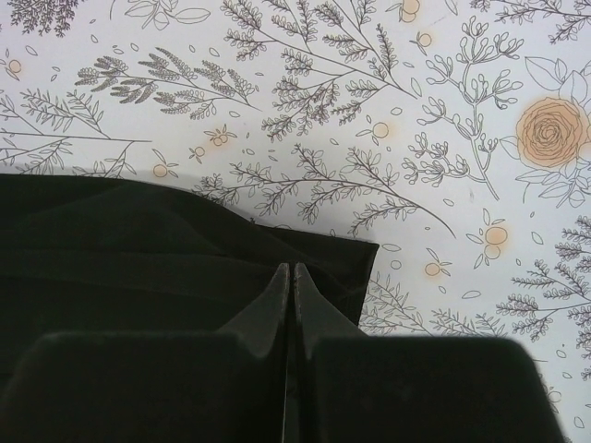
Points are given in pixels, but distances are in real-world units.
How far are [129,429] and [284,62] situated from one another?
0.691ft

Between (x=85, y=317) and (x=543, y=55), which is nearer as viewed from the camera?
(x=543, y=55)

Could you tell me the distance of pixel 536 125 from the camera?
206 millimetres

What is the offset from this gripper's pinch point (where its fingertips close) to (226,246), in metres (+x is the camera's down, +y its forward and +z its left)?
(-0.007, 0.064, 0.039)

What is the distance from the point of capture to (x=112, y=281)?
0.22 m

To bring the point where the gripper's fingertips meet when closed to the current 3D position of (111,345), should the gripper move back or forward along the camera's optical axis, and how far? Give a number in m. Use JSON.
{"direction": "back", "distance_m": 0.116}

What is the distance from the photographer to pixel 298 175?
217 millimetres

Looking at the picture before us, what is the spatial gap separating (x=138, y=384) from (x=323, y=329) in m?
0.06

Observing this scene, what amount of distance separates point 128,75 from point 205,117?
5.2cm

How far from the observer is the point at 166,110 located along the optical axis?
0.709 ft

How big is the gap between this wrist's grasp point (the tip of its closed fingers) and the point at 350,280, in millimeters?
77

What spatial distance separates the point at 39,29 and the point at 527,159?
29.7cm

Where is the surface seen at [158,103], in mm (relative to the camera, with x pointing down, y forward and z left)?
(-73, 216, 82)

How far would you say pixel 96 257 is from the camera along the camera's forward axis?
214 millimetres

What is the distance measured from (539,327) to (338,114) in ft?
0.59

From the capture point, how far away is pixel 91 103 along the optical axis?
21.8cm

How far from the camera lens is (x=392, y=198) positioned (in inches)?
8.52

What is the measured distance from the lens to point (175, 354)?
0.03 m

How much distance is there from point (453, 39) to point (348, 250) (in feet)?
0.44

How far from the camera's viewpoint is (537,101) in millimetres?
204

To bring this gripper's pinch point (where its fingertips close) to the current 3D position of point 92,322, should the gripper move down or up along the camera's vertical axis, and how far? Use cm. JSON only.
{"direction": "down", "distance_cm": 4.0}

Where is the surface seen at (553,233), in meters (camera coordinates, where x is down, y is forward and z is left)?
(0.005, 0.214, -0.154)

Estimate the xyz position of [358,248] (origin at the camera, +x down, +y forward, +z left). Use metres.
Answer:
(0.014, 0.218, -0.038)
